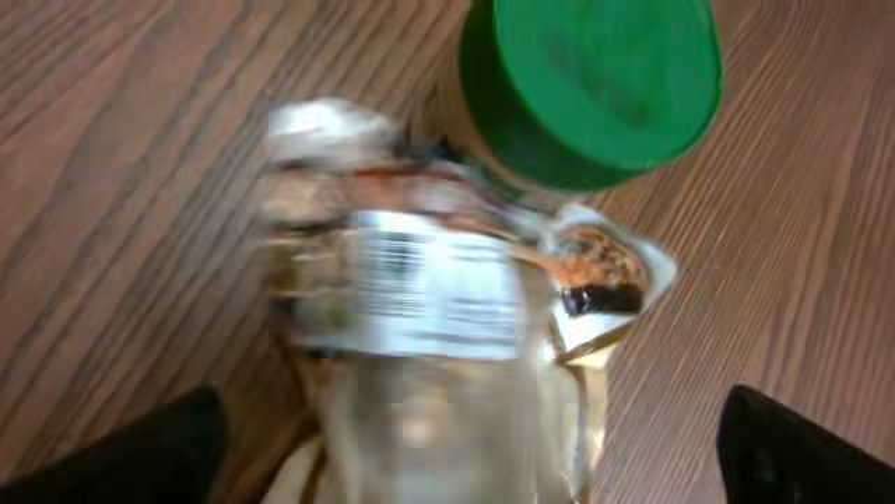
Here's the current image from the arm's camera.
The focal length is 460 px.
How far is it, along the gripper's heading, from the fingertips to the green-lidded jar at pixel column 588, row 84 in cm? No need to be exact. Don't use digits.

Four centimetres

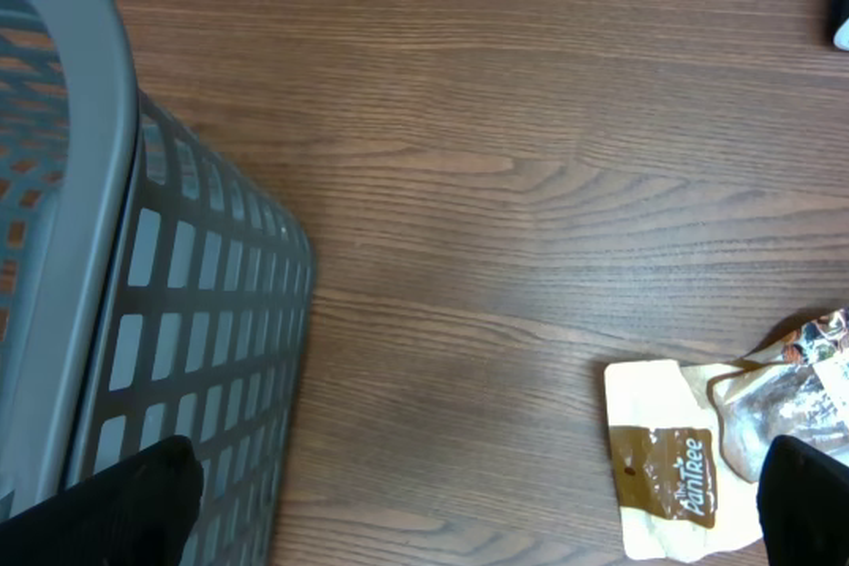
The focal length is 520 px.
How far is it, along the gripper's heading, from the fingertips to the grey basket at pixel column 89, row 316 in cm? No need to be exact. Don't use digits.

Five centimetres

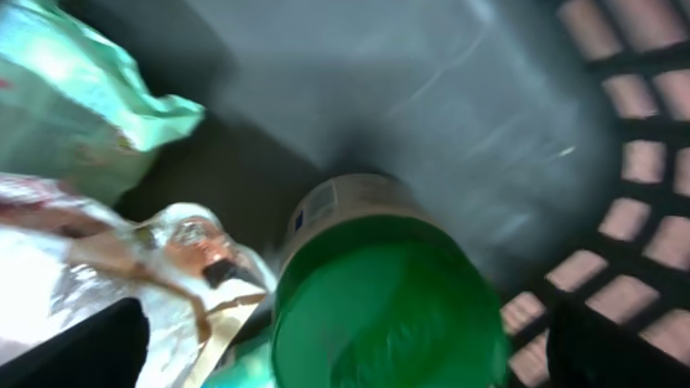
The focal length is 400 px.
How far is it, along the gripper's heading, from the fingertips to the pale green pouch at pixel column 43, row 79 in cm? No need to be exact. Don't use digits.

Seven centimetres

